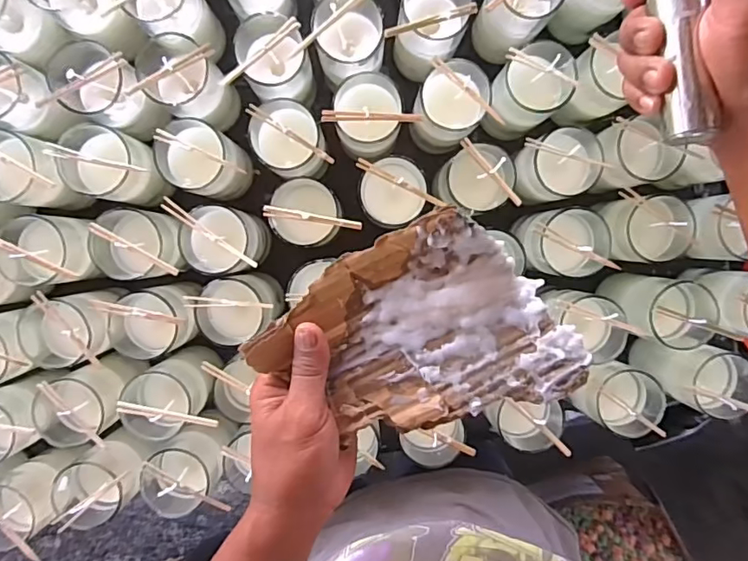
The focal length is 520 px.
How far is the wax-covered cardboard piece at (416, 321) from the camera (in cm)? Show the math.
Opposite edges: (339, 428), (515, 268)
Actual size ≈ 14.9 cm
Size in the image = sqrt((515 - 339)^2 + (428 - 268)^2) = 238 px
Depth = focal length * actual size / size in the image = 520 * 14.9 / 238 = 32.6 cm
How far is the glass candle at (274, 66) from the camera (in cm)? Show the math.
Opposite edges: (270, 14), (308, 107)
Actual size ≈ 10.2 cm
Size in the image = sqrt((308 - 270)^2 + (107 - 14)^2) = 100 px
Depth = focal length * actual size / size in the image = 520 * 10.2 / 100 = 53.0 cm
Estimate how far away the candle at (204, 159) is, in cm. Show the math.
Opposite edges: (154, 133), (248, 188)
Actual size ≈ 11.4 cm
Size in the image = sqrt((248 - 154)^2 + (188 - 133)^2) = 109 px
Depth = focal length * actual size / size in the image = 520 * 11.4 / 109 = 54.4 cm
